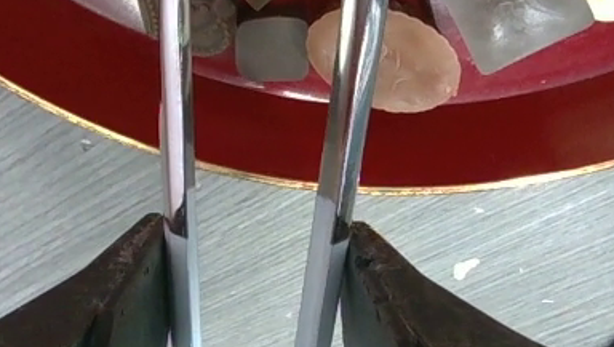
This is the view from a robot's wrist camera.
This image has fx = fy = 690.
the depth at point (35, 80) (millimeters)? Estimated at 153 mm.
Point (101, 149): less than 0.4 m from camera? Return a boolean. true
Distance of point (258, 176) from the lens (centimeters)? Point (258, 176) sits about 17.1 cm away.
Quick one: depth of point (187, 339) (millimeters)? 144 mm from the camera.
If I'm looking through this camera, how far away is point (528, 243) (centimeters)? Around 23.5 cm.
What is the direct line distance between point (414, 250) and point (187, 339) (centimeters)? Estimated: 10.8 cm.
